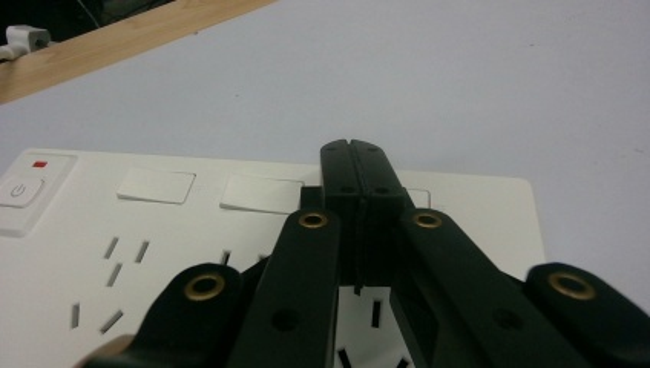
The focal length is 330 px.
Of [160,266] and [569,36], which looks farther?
[569,36]

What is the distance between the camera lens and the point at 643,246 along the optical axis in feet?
0.38

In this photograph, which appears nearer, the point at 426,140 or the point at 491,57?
the point at 426,140

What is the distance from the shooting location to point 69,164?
138 millimetres

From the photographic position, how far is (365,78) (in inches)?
7.06

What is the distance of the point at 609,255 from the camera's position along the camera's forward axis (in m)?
0.12

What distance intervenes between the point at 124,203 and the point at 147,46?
185mm

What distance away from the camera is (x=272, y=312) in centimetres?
5.2

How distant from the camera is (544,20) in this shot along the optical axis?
18.7 centimetres

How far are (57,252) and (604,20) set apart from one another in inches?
11.01

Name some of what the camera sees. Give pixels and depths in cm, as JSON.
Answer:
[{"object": "power button", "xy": [20, 190], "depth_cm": 13.2}, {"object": "plug", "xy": [23, 37], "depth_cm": 28.3}]

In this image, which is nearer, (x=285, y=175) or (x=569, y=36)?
(x=285, y=175)

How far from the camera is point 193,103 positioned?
18.6 cm

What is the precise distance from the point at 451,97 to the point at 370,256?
11.5 cm

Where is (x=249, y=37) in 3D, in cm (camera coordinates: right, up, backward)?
(-4.8, 9.5, -21.5)

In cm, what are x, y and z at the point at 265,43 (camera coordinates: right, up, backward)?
(-3.6, 8.8, -20.9)

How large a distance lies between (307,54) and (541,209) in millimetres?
146

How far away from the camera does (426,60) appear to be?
0.18 metres
